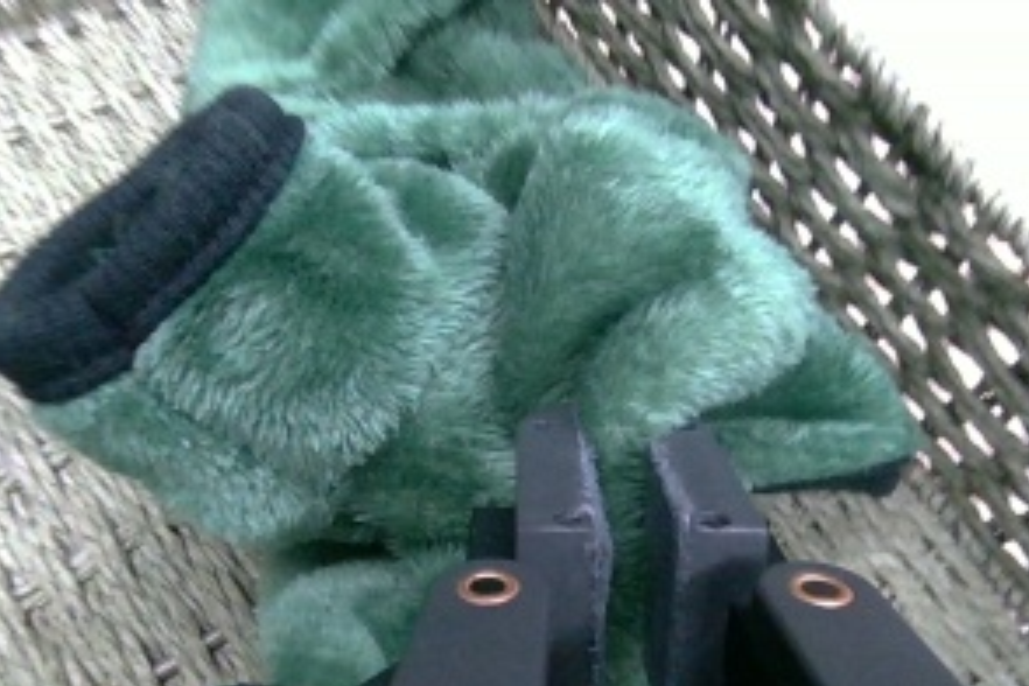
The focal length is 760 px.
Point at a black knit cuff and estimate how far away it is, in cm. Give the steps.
Position in the image: (138, 246)
Opposite edges: (13, 381), (271, 100)
Apparent size = sqrt((271 - 13)^2 + (381 - 100)^2) = 381 px
True size ≈ 4.9 cm
Depth = focal length * true size / apparent size = 760 * 4.9 / 381 = 9.8 cm
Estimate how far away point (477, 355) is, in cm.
11.7
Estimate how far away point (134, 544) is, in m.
0.155
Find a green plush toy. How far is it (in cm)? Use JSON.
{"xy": [428, 243], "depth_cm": 11.9}
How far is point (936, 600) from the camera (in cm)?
17.2
